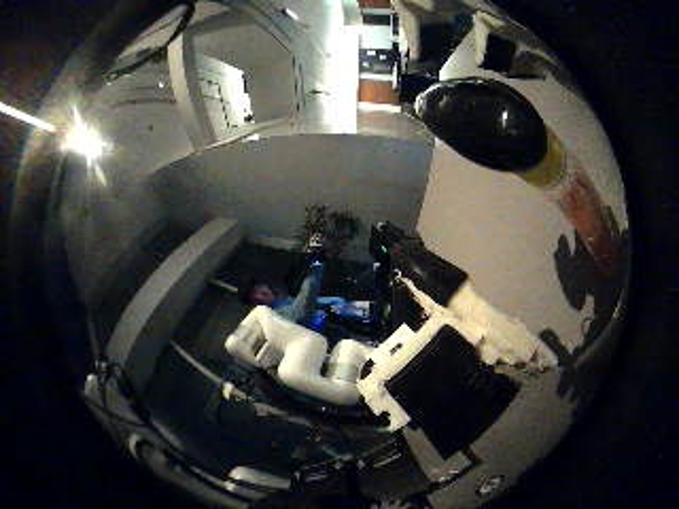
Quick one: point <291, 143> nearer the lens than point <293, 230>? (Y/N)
Y.

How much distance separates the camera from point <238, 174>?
199 centimetres.

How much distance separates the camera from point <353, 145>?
151 centimetres.

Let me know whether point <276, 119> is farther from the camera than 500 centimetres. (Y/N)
N.

